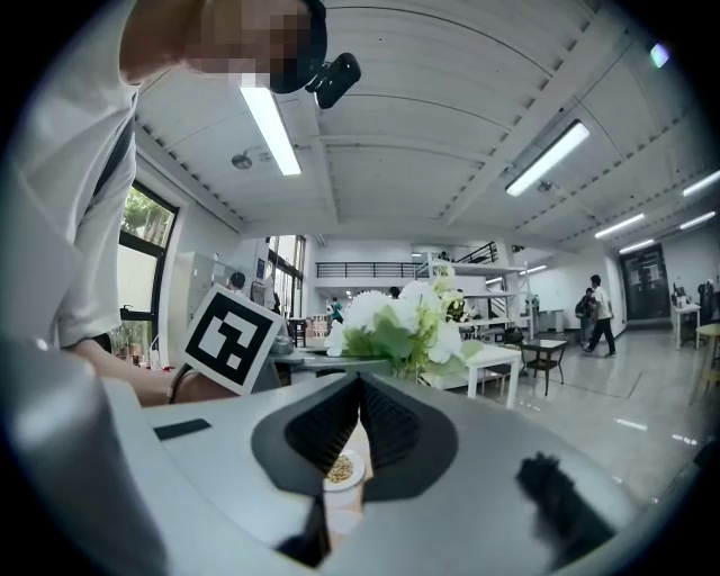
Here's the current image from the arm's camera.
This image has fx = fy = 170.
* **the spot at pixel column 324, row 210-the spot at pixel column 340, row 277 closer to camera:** The spot at pixel column 324, row 210.
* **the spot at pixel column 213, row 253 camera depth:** 7.4 feet.
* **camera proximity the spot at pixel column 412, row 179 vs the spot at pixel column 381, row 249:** The spot at pixel column 412, row 179.
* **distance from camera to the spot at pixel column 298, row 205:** 8.4 feet.
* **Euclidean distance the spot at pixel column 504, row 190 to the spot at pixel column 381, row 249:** 11.0 feet.
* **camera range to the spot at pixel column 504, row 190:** 6.3 feet.
